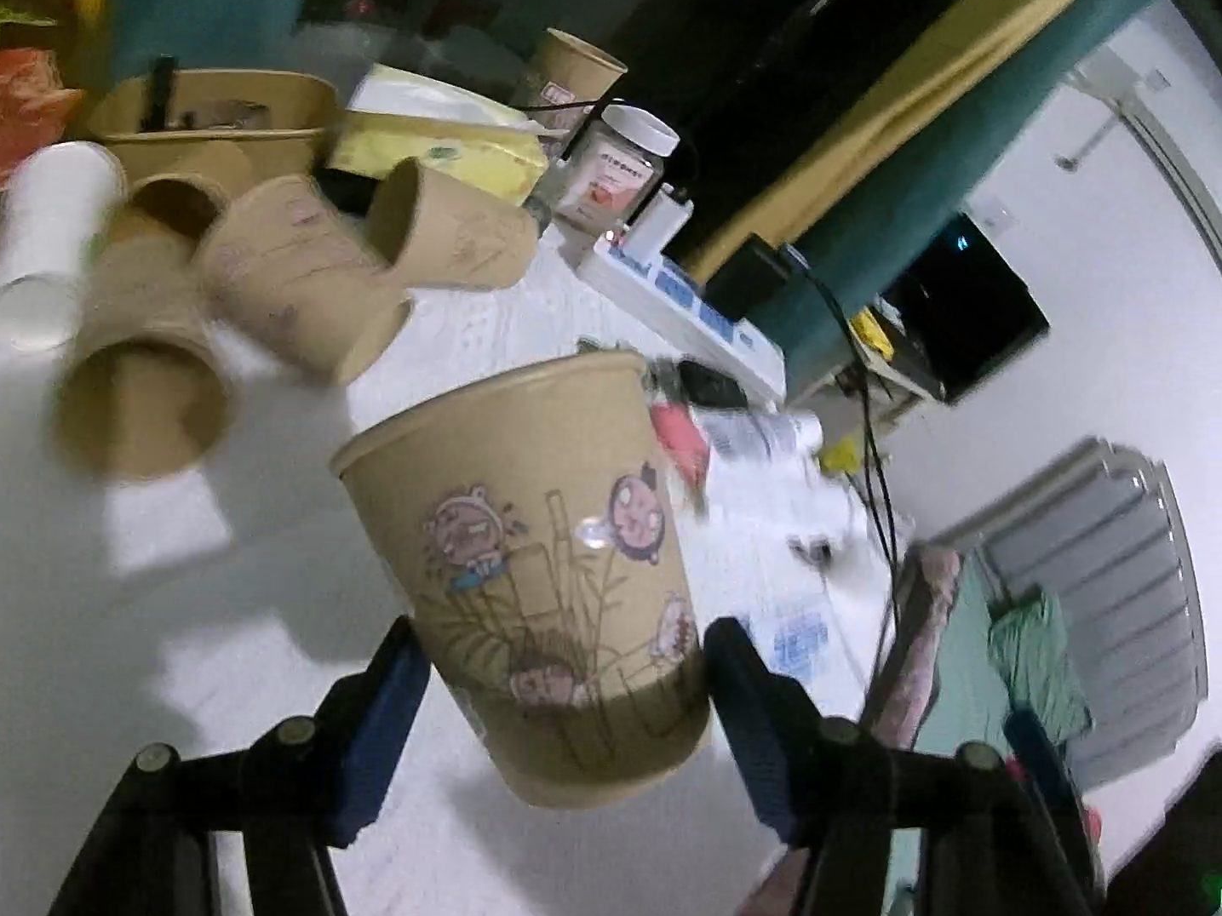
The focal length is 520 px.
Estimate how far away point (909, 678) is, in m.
0.951
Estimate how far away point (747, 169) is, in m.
0.712
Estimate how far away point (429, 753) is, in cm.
17.1
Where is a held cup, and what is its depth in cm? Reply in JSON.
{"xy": [536, 583], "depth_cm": 8.8}
